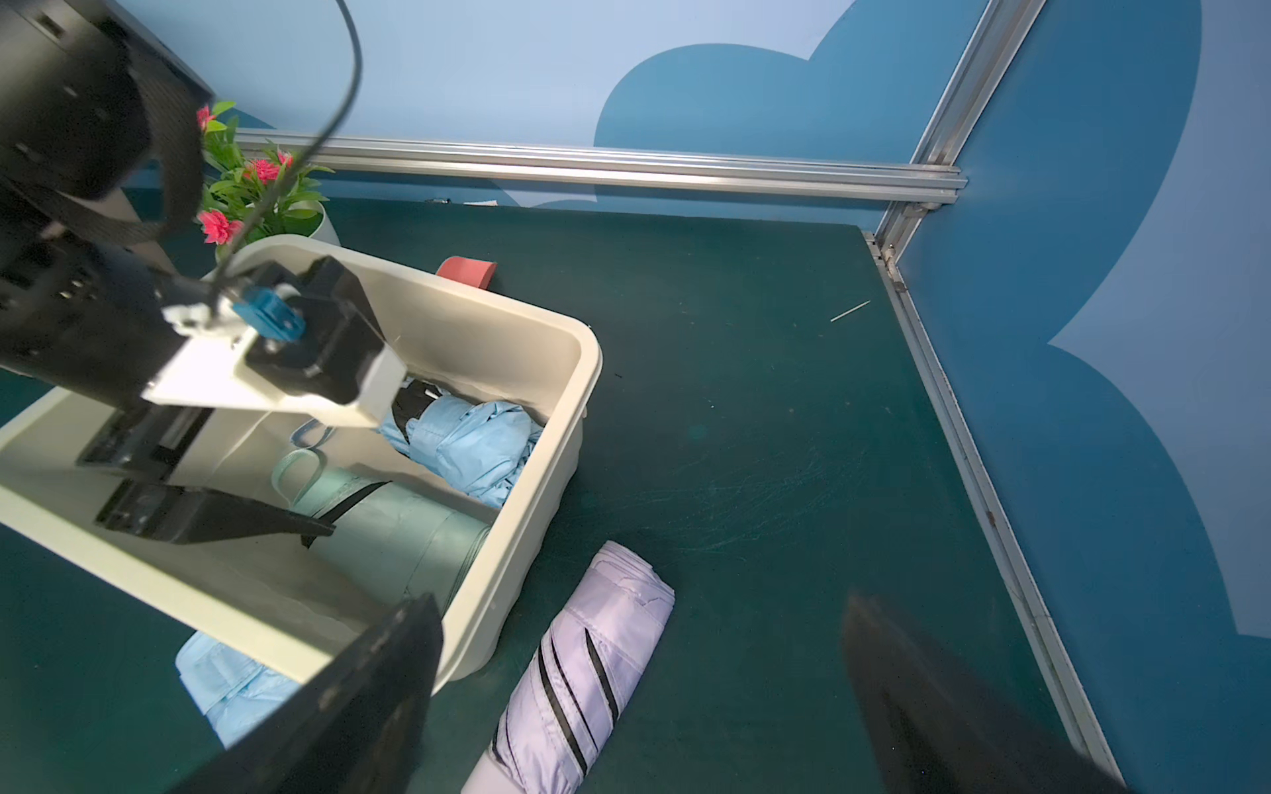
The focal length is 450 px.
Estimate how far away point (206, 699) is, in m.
0.272
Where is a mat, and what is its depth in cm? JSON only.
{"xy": [756, 412], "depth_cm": 44.3}
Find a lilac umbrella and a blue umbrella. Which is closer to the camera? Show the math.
Lilac umbrella: at (585, 660), depth ≈ 28.2 cm
Blue umbrella: at (468, 440), depth ≈ 34.3 cm
Depths: 28.2 < 34.3
Answer: lilac umbrella
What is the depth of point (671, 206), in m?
0.622
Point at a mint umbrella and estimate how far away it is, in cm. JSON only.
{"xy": [406, 529], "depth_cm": 33.0}
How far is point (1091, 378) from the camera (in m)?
0.357
